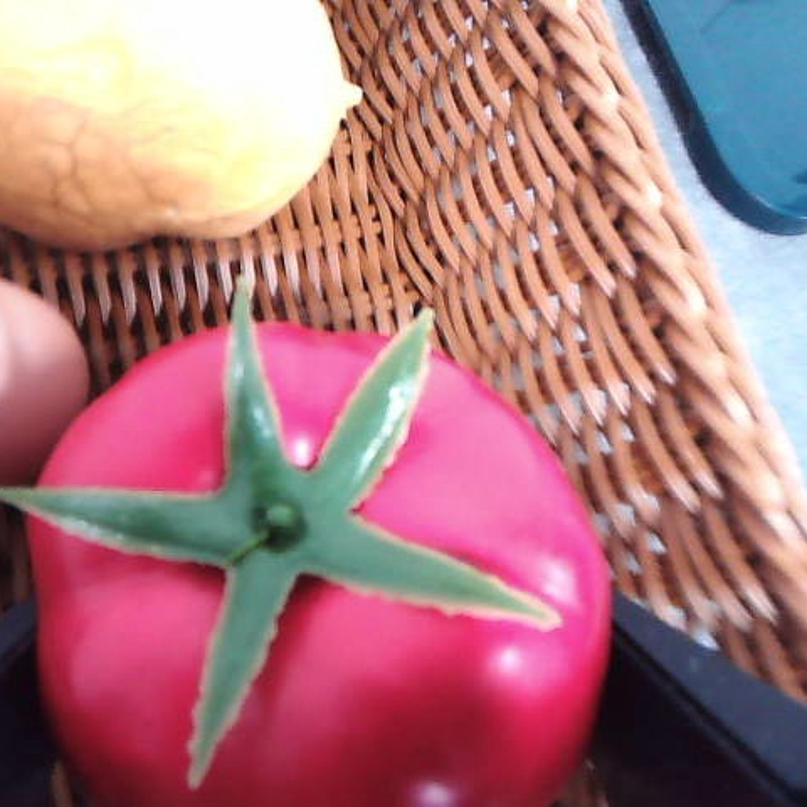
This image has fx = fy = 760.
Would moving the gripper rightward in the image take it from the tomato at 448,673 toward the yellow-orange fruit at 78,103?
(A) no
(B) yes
(A)
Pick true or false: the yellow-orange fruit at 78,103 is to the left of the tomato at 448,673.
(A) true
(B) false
(A)
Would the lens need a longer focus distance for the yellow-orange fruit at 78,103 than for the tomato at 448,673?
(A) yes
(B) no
(A)
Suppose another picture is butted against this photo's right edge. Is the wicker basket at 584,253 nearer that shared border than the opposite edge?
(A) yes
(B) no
(A)
